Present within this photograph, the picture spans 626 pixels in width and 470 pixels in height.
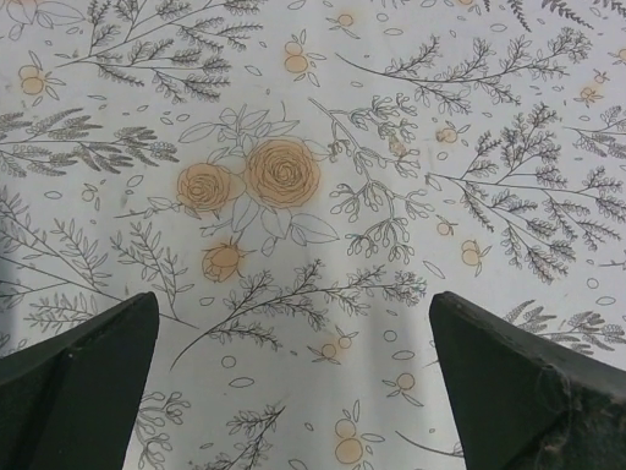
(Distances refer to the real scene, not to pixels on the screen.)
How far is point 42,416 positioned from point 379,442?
17.6 centimetres

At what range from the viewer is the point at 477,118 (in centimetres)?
27.8

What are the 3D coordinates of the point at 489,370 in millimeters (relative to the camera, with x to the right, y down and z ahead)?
(39, 30, 107)

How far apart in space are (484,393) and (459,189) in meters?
0.172

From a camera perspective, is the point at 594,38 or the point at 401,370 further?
the point at 594,38

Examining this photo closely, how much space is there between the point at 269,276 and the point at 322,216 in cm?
4.2

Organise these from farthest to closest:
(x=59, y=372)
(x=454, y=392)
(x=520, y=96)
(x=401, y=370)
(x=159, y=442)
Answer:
1. (x=520, y=96)
2. (x=401, y=370)
3. (x=159, y=442)
4. (x=454, y=392)
5. (x=59, y=372)

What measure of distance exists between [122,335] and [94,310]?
0.115 metres

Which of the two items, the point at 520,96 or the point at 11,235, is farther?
the point at 520,96

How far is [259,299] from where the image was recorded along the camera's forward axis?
23.3cm

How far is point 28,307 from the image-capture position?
0.216 m

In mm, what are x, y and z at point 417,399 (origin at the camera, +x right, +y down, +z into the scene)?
(51, 80, 232)

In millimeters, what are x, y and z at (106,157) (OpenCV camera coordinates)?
(-105, -39, 239)

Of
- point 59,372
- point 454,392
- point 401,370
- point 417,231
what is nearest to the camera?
point 59,372

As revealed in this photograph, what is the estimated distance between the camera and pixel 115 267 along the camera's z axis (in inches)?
8.91

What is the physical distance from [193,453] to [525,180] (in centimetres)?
22.4

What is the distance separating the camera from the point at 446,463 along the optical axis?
226 mm

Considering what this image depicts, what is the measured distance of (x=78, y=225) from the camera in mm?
229

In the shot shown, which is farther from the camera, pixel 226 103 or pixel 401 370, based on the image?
pixel 226 103

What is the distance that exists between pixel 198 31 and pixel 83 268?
143 mm

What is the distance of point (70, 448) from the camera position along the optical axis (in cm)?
9.1

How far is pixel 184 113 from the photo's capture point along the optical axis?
0.252 metres

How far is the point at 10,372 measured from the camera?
85 millimetres
